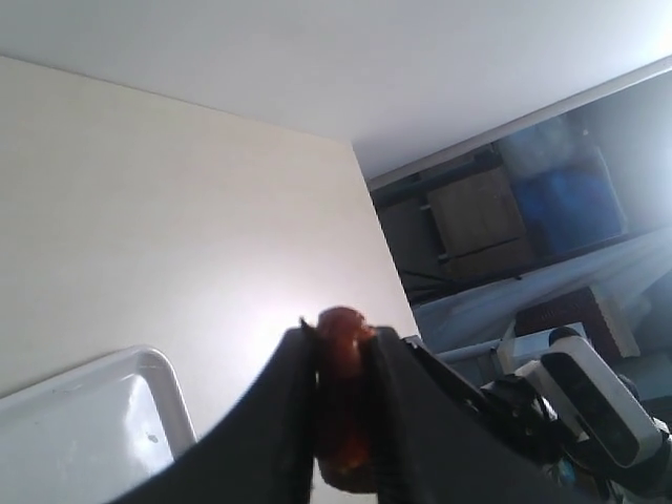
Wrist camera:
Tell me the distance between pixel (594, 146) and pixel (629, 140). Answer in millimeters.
~224 millimeters.

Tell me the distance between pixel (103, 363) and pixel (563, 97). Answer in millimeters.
~1350 millimeters.

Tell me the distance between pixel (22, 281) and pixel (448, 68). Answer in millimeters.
~661 millimeters.

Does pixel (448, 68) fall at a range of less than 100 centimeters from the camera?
Yes.

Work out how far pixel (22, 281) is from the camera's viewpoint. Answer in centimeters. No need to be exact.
~33 centimeters.

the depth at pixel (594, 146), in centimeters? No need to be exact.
~354 centimeters.

